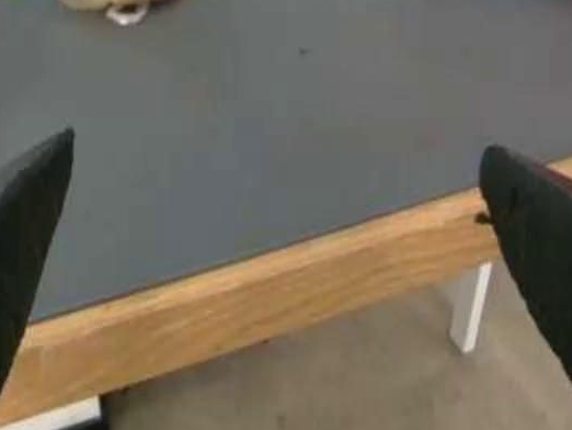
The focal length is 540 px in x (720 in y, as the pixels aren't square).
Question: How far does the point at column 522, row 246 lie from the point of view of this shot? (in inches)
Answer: It's 4.8 in away.

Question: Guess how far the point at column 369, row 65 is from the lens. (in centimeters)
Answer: The depth is 32.3 cm.

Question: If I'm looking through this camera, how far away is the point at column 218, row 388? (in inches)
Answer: The camera is 47.6 in from the point at column 218, row 388.

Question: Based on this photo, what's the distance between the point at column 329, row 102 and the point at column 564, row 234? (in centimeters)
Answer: My estimate is 18.8 cm.

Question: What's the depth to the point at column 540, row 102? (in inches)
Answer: Roughly 11.3 in.

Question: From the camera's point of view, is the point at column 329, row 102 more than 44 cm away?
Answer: No

